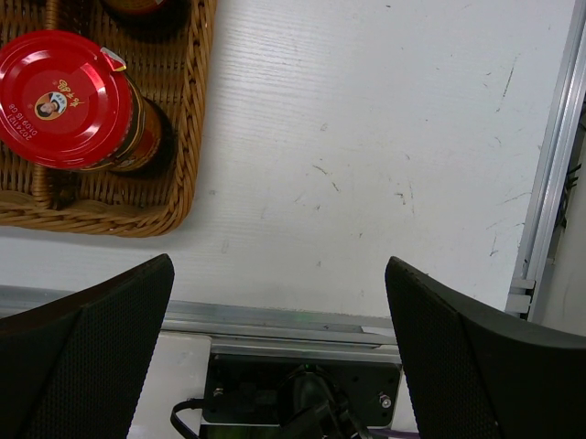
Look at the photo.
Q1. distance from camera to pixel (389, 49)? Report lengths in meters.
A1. 0.332 meters

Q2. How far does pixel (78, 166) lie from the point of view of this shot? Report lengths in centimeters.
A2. 17.7 centimeters

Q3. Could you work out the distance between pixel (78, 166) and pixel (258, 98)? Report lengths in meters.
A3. 0.185 meters

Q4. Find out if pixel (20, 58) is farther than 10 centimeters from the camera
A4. yes

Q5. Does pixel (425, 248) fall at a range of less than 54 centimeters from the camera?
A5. yes

